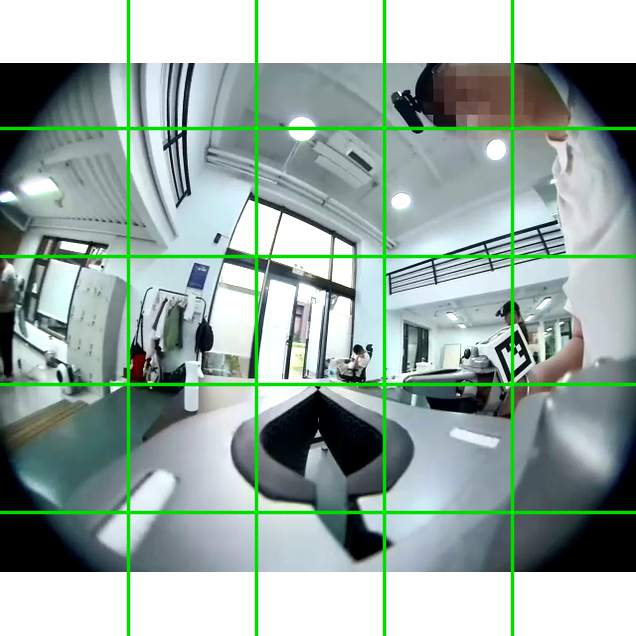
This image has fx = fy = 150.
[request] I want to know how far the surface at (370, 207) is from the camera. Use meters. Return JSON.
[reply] {"estimate_m": 4.20}
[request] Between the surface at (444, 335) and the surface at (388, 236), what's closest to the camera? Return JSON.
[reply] {"estimate": "surface at (388, 236)"}
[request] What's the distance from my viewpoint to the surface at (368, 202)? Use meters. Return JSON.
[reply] {"estimate_m": 4.04}
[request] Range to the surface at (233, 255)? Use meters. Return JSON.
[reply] {"estimate_m": 2.65}
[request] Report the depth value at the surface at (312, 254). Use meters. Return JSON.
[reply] {"estimate_m": 3.73}
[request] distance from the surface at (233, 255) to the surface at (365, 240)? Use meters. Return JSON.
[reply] {"estimate_m": 3.87}
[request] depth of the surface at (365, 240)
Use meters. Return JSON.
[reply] {"estimate_m": 4.44}
